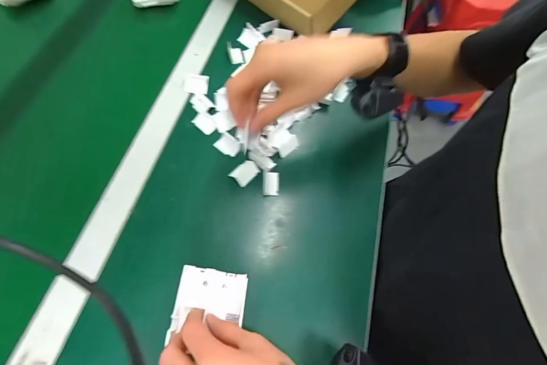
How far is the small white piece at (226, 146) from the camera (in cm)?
42.1
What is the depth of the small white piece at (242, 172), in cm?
40.7
